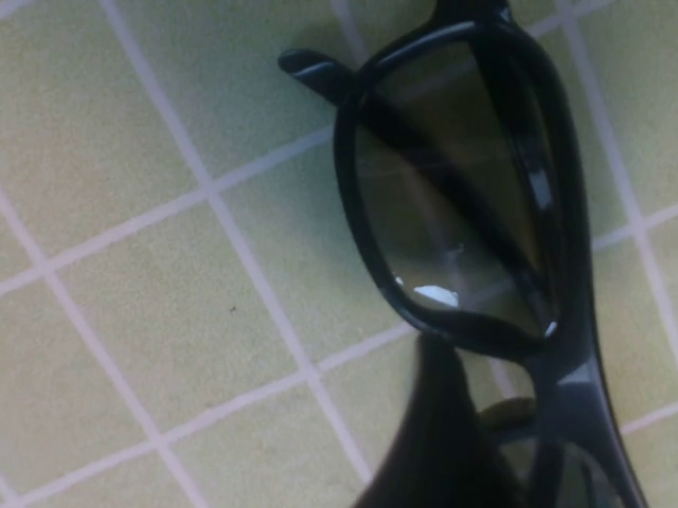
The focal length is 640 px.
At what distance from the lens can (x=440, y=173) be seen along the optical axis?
0.135 m

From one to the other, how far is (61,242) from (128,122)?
0.030 meters

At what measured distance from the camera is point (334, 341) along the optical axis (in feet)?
0.482

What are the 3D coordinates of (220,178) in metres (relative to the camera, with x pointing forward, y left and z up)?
(0.135, 0.024, 0.019)

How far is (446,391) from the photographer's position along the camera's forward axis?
0.074 metres

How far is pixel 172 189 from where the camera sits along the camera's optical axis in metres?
0.135

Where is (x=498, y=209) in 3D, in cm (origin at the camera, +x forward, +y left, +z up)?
(13.7, -3.4, 1.3)

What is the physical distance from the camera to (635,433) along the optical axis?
15.7cm

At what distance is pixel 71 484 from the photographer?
0.512 ft

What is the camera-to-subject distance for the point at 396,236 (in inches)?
5.50

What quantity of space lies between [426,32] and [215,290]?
69 millimetres

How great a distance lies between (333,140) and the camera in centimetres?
13.3

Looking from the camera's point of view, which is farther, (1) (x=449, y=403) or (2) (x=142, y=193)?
(2) (x=142, y=193)

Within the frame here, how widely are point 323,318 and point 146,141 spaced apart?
2.10 inches

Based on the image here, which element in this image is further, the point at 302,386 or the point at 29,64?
the point at 302,386

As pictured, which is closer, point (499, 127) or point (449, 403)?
point (449, 403)

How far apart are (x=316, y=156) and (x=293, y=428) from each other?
0.065m

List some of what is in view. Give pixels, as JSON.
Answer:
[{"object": "glasses", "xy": [455, 202]}]
